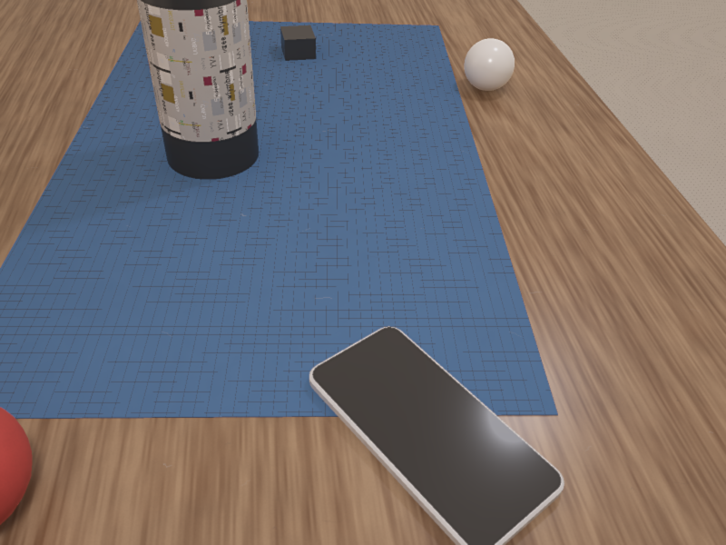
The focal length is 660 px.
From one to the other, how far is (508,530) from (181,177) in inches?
16.57

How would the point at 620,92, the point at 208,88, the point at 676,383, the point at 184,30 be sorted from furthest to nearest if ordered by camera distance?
the point at 620,92 > the point at 208,88 > the point at 184,30 > the point at 676,383

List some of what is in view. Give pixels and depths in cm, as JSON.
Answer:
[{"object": "block", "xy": [298, 43], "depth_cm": 79.4}, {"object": "phone", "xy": [437, 439], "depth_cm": 39.9}, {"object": "ball", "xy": [489, 64], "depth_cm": 72.7}]

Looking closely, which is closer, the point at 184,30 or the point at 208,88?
the point at 184,30

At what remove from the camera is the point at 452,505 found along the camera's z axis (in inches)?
14.46

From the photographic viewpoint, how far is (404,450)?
393 mm

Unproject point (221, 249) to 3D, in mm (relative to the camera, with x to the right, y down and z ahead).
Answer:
(-115, -19, 537)

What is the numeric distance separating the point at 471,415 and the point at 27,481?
255 mm

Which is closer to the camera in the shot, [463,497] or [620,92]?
[463,497]

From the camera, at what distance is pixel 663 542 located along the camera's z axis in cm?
36.5

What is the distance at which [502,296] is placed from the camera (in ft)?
1.664

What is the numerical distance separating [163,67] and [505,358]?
0.359 m

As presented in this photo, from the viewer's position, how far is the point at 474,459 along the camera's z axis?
0.390 meters

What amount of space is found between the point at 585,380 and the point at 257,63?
55.3cm

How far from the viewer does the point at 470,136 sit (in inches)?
27.00

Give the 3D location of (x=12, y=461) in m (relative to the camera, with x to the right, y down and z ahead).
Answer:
(-0.178, 0.096, 0.335)

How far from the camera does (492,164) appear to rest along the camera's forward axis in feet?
2.128

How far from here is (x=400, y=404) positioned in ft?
1.370
